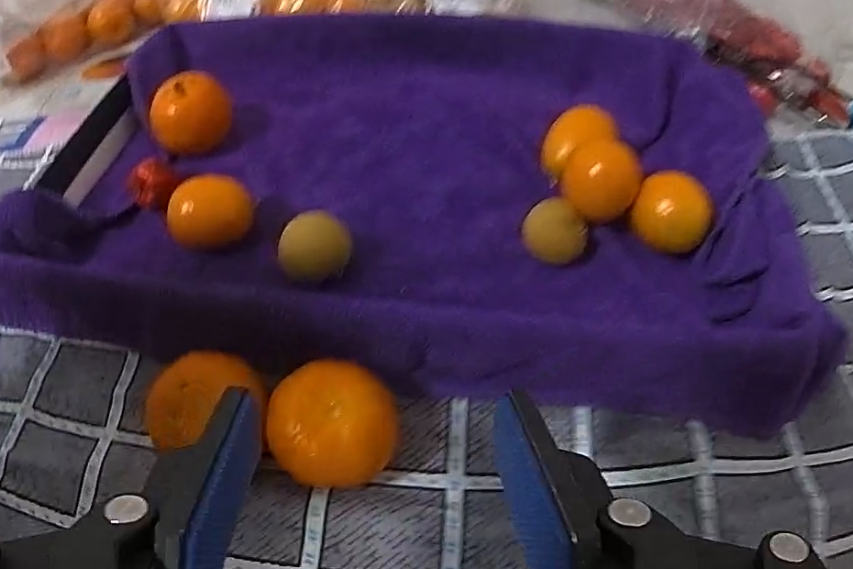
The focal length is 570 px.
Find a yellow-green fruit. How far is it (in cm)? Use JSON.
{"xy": [555, 232], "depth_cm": 20.7}
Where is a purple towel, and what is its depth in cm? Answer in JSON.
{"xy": [407, 128], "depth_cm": 27.9}
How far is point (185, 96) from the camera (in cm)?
25.8
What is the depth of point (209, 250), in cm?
23.5
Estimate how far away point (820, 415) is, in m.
0.158
